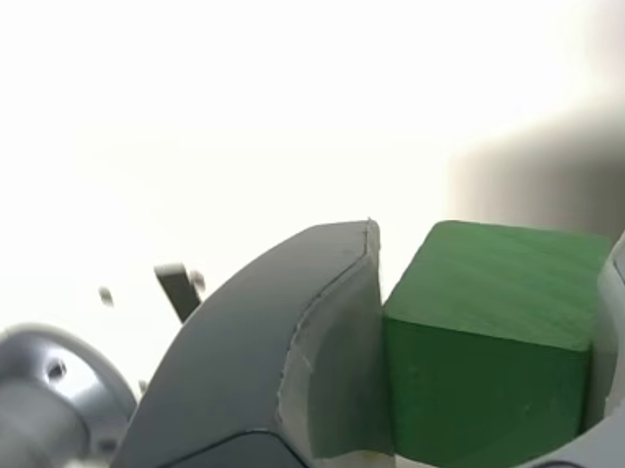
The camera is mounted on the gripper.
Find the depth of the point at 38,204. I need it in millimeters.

Around 350 mm.

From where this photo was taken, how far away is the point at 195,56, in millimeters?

It's roughly 276 mm from the lens.

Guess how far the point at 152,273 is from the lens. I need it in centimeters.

Estimated at 34.5 cm.

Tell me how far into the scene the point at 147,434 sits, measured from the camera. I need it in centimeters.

Depth: 7.7 cm.

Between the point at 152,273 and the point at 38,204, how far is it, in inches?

Straight line: 2.7 in.

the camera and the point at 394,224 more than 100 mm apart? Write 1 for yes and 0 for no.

1

